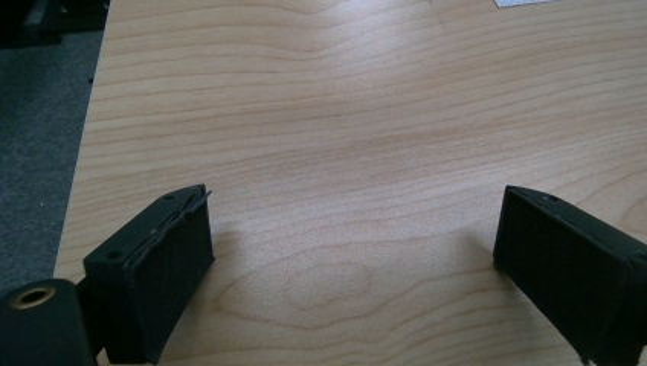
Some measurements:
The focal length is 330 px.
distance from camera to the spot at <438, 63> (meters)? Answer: ~0.136 meters.
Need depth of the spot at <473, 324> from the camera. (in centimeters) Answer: ~9.2 centimeters.
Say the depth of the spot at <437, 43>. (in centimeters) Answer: ~14.2 centimeters.
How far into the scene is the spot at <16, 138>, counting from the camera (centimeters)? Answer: ~88.2 centimeters.
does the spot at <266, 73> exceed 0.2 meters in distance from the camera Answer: No.
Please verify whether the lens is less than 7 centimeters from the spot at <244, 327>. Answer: No.
